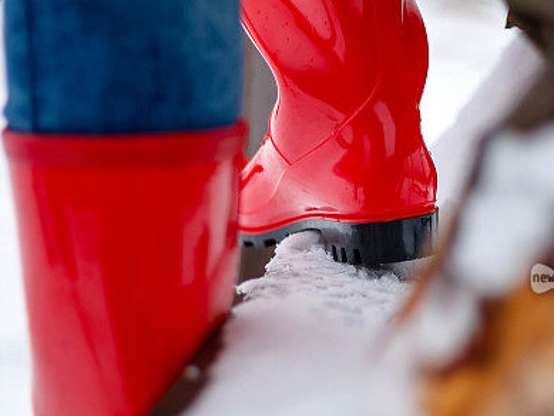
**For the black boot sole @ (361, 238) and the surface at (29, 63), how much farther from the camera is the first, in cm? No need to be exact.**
48 cm.

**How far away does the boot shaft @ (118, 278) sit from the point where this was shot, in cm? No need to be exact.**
71 cm.

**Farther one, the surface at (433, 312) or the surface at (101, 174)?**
The surface at (101, 174).

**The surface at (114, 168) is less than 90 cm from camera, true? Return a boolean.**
True

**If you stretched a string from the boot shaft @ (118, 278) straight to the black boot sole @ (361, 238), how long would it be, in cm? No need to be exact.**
49 cm.

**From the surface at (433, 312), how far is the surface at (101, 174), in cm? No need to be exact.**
23 cm.

